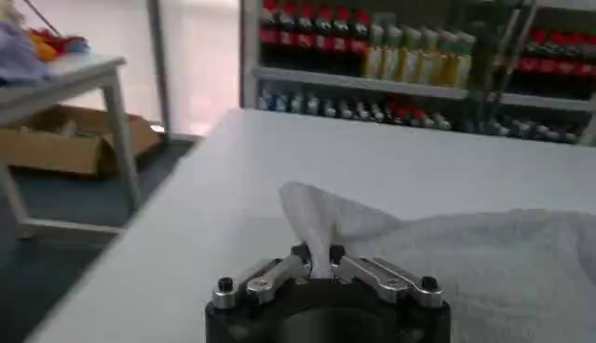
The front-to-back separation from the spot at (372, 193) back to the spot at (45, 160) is 129 centimeters.
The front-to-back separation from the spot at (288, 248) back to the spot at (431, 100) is 119 centimeters.
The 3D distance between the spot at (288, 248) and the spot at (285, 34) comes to 111 centimeters.
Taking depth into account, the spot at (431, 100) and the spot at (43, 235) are 184 centimeters apart.
